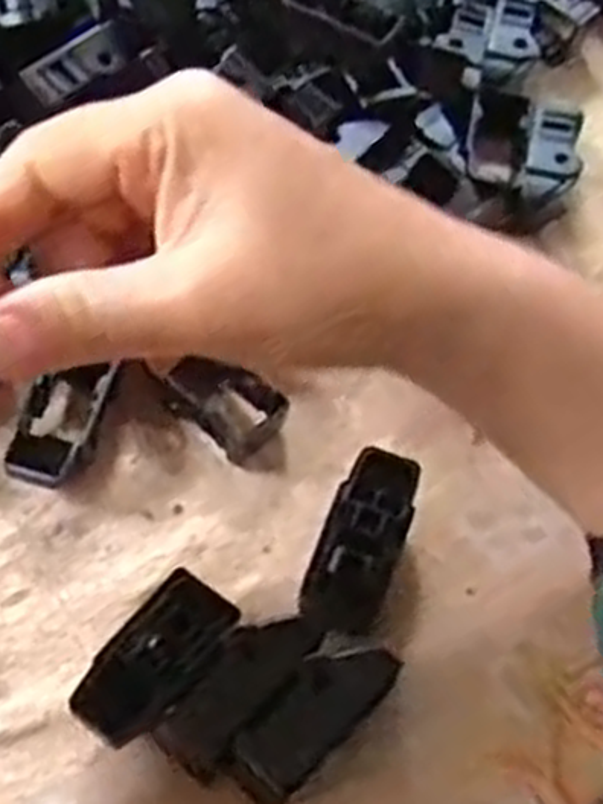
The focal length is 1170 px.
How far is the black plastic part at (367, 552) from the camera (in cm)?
32.7
